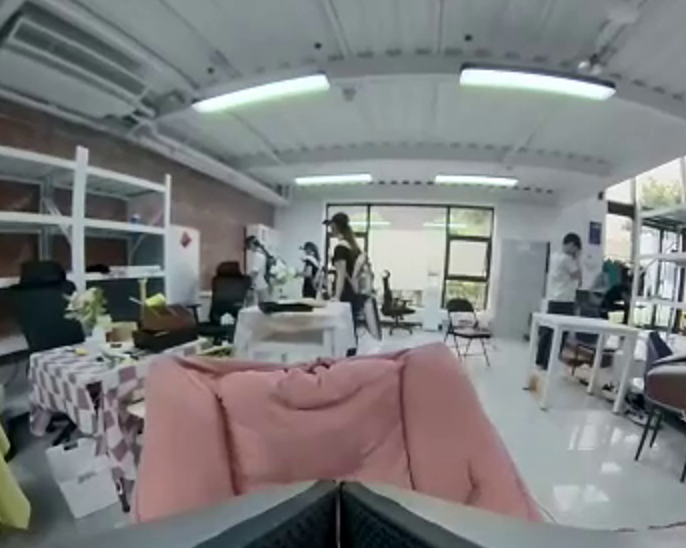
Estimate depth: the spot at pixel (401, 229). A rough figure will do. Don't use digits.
Five hundred eleven centimetres.
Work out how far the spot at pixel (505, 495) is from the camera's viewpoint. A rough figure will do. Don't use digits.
Forty centimetres.
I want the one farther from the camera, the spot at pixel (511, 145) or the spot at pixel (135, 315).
The spot at pixel (511, 145).
